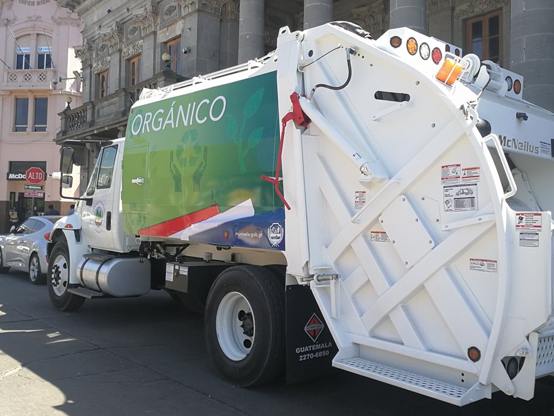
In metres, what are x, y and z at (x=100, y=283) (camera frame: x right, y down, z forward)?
(-2.49, 1.05, 8.16)

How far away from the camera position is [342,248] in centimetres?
482

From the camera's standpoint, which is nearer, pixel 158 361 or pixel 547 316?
pixel 547 316

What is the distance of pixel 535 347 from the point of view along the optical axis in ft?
11.8

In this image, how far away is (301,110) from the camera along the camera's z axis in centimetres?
504

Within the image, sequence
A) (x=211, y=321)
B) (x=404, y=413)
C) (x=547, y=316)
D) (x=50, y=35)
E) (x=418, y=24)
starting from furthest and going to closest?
(x=50, y=35), (x=418, y=24), (x=211, y=321), (x=404, y=413), (x=547, y=316)

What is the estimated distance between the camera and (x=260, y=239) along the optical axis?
5.53 meters

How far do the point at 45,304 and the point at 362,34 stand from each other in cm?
793

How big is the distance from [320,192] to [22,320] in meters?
5.96

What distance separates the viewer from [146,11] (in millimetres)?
23326

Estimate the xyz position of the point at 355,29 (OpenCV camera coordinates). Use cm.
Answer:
(69, -156, 490)

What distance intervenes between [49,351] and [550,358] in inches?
220

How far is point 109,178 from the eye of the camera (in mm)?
8802

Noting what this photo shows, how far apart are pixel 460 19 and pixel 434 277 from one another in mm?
13681

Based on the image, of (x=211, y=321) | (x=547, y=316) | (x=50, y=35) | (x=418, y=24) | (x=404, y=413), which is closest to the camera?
(x=547, y=316)

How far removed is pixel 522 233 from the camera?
3584 mm

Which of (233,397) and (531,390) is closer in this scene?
(531,390)

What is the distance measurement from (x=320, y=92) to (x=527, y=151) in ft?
6.14

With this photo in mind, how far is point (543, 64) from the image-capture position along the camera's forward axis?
8.98m

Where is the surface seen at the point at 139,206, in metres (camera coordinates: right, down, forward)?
(-1.83, -0.02, 7.65)

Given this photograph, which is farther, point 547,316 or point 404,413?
point 404,413

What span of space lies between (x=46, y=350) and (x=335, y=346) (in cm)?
376

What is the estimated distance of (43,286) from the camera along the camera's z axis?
12816 millimetres
